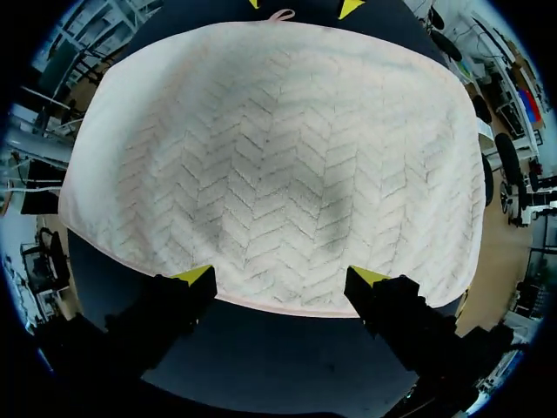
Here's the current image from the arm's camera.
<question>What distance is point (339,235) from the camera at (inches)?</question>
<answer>5.7 inches</answer>
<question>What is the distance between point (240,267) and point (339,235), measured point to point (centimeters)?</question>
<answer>8.8 centimeters</answer>
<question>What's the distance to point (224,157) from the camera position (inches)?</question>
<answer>6.1 inches</answer>
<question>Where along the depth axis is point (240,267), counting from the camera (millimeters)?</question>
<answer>148 millimeters</answer>
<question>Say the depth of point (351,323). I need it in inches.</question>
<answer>5.6 inches</answer>
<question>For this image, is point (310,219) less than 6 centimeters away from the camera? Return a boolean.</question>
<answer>False</answer>
